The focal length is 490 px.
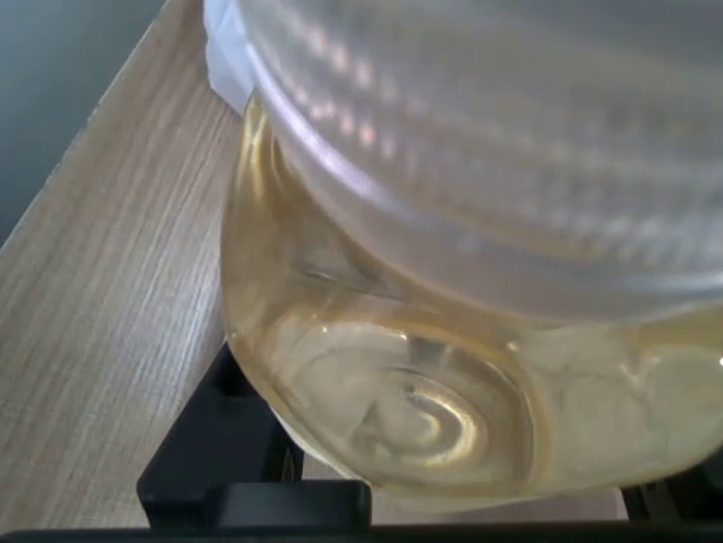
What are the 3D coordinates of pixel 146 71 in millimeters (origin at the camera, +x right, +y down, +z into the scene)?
(-123, -115, 291)

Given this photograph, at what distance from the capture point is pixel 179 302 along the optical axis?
0.813ft

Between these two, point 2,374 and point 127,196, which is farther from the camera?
point 127,196

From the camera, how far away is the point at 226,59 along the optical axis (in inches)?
12.04

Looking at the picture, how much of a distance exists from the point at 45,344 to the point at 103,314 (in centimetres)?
2.5

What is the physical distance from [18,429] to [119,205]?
108 millimetres

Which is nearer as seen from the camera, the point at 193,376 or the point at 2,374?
the point at 2,374

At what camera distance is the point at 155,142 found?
0.905 ft

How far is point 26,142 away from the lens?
0.948 meters

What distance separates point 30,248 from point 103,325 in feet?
0.141

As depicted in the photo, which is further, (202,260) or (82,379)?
(202,260)

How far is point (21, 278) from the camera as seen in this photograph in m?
0.210

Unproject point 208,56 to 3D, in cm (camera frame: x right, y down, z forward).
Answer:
(-9.6, -13.5, 31.5)

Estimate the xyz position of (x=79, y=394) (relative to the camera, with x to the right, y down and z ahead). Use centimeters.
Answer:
(-11.3, 4.9, 20.6)

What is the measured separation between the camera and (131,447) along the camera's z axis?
0.687 feet

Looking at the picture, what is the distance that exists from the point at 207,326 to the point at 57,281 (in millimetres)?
66

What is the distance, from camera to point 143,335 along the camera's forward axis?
0.758ft

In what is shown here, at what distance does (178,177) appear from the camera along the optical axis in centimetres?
27.6

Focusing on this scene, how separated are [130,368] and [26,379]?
37 millimetres

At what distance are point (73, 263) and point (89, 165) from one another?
53 mm

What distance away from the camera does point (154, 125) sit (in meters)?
0.279
